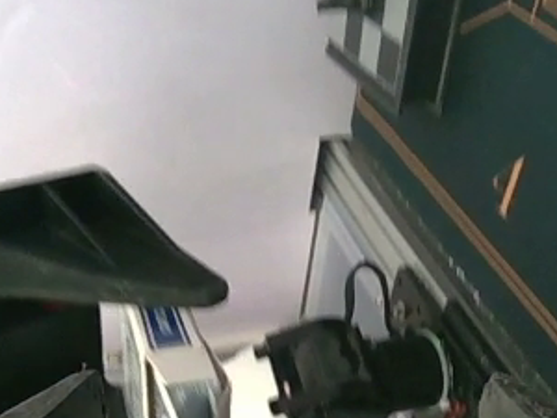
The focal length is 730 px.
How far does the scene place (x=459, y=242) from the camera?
557 mm

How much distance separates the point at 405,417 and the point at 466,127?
0.936 feet

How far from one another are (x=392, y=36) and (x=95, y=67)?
0.930ft

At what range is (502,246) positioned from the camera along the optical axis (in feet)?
1.65

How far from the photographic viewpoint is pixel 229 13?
2.275 feet

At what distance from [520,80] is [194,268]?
31.5 centimetres

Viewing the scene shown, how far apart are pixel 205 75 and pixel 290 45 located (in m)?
0.09

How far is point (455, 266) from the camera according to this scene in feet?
1.84

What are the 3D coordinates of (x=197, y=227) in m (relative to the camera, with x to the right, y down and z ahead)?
(-0.090, 0.022, 0.820)

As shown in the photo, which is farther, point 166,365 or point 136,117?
point 136,117

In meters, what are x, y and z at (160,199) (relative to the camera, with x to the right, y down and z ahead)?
(-0.125, -0.009, 0.786)

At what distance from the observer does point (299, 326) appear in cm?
54.3

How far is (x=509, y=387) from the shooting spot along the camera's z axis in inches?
4.99

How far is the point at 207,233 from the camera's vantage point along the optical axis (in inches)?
32.55

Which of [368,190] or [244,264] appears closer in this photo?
[368,190]

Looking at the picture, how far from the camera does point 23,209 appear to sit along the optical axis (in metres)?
0.26

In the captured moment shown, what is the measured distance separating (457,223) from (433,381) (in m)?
0.12

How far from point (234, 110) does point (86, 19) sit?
168 millimetres

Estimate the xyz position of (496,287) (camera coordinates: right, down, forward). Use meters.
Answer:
(0.155, 0.055, 0.510)

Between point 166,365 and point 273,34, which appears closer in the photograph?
point 166,365

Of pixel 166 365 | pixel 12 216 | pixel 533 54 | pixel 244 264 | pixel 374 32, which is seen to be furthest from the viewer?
pixel 244 264

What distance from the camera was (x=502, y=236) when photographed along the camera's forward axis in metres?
0.50

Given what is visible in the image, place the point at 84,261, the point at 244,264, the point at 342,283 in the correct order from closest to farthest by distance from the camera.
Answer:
the point at 84,261, the point at 342,283, the point at 244,264
